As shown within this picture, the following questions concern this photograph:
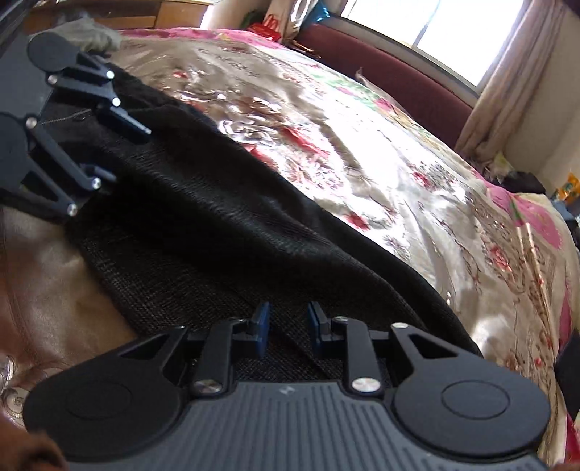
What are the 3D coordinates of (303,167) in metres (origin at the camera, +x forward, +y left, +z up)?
(0.358, -0.024, 0.102)

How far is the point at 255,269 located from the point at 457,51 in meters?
2.645

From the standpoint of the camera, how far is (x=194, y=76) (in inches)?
17.27

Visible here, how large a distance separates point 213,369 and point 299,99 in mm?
628

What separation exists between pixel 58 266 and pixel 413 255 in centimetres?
36.3

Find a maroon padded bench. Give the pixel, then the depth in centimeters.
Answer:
(381, 75), 179.0 centimeters

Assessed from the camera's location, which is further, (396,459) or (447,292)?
(447,292)

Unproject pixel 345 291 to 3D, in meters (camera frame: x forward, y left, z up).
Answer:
(0.180, -0.041, -0.033)

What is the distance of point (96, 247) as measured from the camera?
15.8 centimetres

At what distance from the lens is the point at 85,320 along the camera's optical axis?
0.434ft

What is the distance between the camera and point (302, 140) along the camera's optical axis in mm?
417

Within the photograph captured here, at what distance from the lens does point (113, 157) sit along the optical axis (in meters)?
0.174

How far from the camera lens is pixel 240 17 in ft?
6.331

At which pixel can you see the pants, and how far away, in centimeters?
(217, 236), 17.3 centimeters

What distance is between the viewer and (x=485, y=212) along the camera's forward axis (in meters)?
0.576

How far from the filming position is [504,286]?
15.34 inches

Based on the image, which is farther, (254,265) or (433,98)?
(433,98)

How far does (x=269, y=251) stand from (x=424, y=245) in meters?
0.268

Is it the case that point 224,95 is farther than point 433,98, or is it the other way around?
point 433,98
